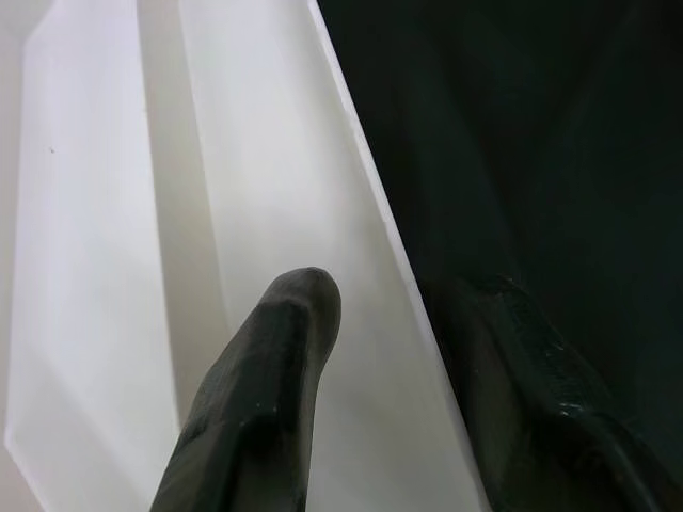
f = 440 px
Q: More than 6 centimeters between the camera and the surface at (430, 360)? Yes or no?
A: Yes
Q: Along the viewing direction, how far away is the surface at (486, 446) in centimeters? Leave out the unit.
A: 7.0
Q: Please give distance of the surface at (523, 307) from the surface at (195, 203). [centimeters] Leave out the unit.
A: 13.3
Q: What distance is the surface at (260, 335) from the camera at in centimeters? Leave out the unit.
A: 6.7
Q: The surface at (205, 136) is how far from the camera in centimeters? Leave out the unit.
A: 17.8
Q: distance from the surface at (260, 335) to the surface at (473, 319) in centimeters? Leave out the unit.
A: 3.6
